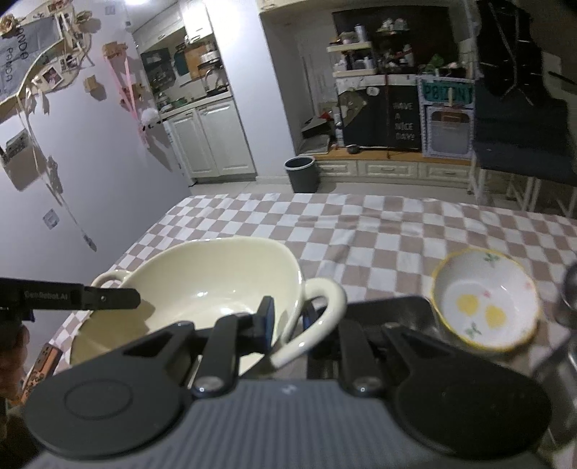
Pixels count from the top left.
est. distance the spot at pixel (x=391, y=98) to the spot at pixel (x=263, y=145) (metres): 1.16
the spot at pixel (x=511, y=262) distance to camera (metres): 0.26
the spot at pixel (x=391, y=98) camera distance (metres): 1.61
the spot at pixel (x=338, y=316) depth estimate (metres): 0.10
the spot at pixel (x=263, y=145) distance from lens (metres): 2.24
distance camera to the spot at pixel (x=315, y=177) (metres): 2.10
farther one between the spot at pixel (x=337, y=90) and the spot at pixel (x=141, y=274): spot at pixel (x=337, y=90)
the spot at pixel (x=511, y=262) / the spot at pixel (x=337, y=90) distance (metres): 1.93
